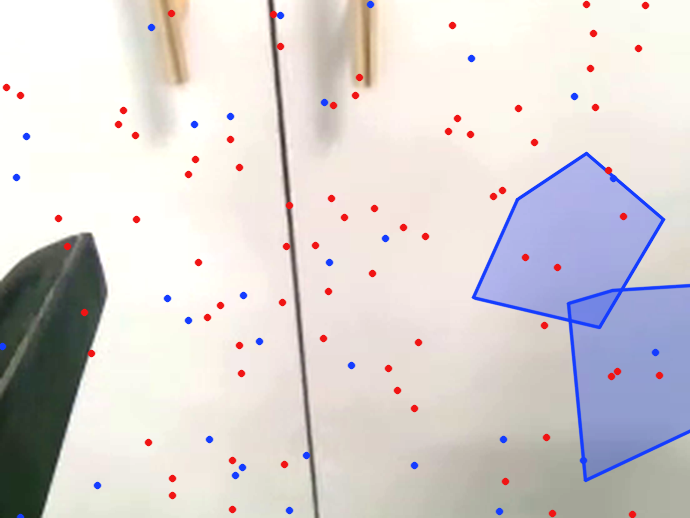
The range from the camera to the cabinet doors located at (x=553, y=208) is 41 cm.
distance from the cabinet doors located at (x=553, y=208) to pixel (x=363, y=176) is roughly 10 cm
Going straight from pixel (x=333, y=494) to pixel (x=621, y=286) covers 26 cm.
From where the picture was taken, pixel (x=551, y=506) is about 59 cm away.
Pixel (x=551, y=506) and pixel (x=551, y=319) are 21 cm apart.
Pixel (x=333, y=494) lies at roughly 58 cm from the camera.
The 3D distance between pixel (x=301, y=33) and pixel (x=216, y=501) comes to 38 cm.
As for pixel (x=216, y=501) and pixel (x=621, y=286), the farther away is pixel (x=216, y=501).
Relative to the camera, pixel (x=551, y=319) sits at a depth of 46 cm.
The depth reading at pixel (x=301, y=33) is 34 cm.
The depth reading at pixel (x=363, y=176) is 39 cm.
